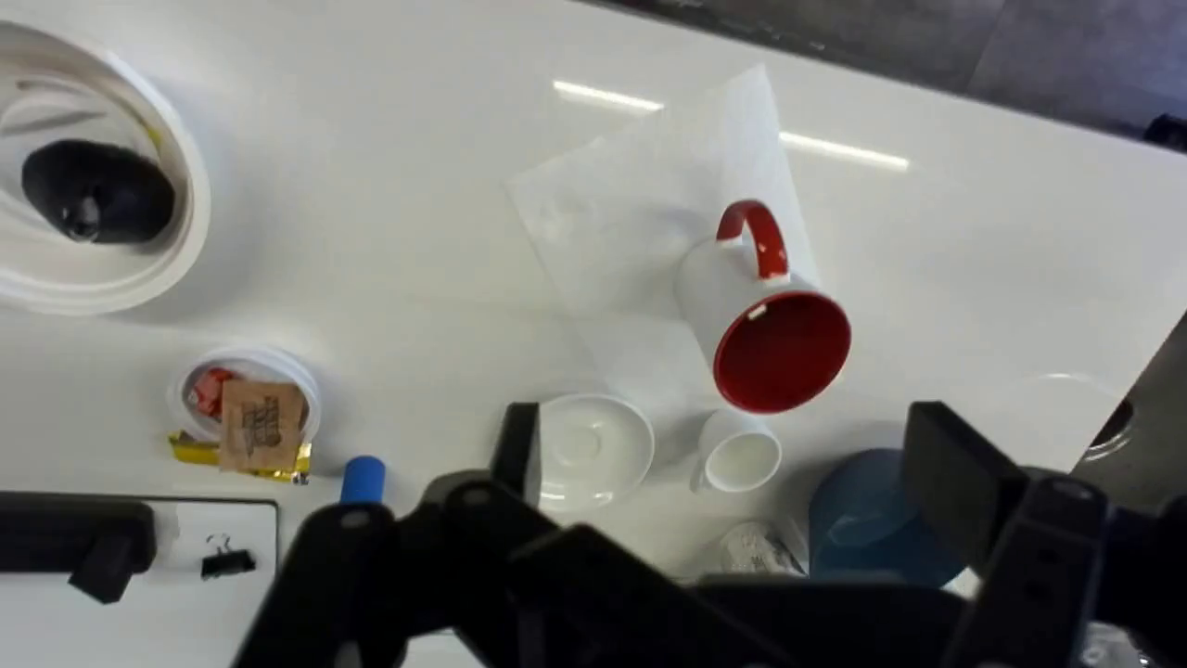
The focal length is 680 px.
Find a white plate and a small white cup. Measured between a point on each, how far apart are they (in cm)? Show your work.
White plate: pixel (595, 430), depth ≈ 53.6 cm
Small white cup: pixel (739, 448), depth ≈ 54.7 cm
Offset across the image ≈ 11.7 cm
Depth offset = 54.7 − 53.6 = 1.1 cm
Straight-line distance = √(offset across the image² + depth offset²) = √(11.7² + 1.1²) = 11.8 cm
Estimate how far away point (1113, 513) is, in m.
0.114
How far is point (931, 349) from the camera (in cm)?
56.2
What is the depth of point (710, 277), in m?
0.435
